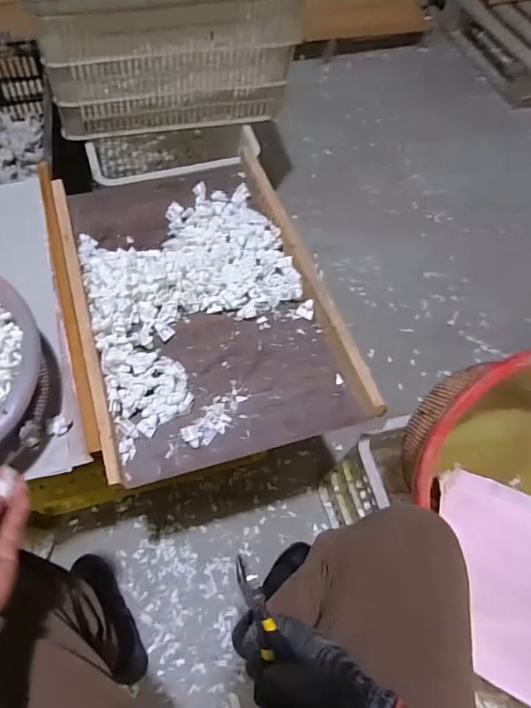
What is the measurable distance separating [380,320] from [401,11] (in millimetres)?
1368

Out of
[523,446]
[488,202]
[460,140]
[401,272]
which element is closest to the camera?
[523,446]

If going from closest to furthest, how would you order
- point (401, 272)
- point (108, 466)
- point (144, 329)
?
1. point (108, 466)
2. point (144, 329)
3. point (401, 272)

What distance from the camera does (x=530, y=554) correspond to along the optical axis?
2.376 ft

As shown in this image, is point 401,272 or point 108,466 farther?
point 401,272

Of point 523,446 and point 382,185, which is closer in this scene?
point 523,446

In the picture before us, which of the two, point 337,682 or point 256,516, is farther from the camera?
point 256,516

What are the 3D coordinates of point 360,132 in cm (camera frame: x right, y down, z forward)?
(32.4, -79.8, 170.6)

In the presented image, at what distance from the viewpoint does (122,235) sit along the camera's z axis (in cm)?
80.7

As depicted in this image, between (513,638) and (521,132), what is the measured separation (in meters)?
1.79

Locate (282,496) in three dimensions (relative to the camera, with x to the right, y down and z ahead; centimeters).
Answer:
(2.7, 32.7, 101.6)

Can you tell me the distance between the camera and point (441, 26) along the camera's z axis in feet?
7.23

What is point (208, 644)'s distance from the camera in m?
0.84

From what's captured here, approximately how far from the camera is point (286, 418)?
673mm

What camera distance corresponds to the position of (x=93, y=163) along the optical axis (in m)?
1.04

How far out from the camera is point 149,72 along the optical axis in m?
1.04

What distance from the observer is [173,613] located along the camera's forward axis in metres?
0.86

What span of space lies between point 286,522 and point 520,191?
1.34 meters

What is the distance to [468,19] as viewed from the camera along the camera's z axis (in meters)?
2.15

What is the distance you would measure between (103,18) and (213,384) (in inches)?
32.88

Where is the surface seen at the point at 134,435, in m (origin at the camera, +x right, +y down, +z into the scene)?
(-0.194, 0.119, 0.615)

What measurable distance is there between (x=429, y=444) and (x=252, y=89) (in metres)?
0.94

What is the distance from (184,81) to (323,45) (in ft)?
3.64
